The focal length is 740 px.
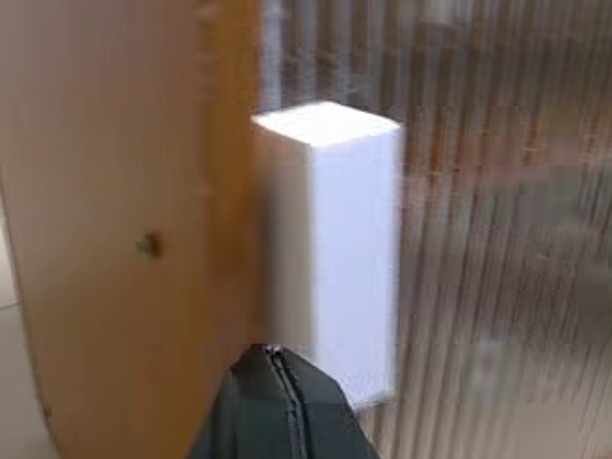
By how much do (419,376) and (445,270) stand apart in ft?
0.084

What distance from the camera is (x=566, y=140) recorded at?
15.8 cm

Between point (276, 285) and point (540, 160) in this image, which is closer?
point (276, 285)

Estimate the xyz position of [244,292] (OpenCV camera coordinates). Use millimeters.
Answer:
(-10, 10, 112)

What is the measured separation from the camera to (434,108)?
0.134 meters

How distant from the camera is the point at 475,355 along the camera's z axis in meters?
0.170

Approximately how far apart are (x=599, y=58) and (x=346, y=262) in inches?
3.01

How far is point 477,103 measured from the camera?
140mm

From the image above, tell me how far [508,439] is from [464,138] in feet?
0.289

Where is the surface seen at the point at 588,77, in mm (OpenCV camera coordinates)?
(55, -29, 154)

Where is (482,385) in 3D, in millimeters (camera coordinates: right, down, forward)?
(41, 37, 175)

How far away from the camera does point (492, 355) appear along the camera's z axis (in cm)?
17.2

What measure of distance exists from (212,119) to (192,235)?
0.062 feet

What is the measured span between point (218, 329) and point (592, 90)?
9.3 centimetres

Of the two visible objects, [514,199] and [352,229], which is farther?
[514,199]

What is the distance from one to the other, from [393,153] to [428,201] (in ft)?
0.109

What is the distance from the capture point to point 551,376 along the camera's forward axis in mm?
189

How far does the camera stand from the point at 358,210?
10.9 cm

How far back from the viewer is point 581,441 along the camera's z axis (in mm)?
207

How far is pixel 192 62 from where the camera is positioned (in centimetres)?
9.9
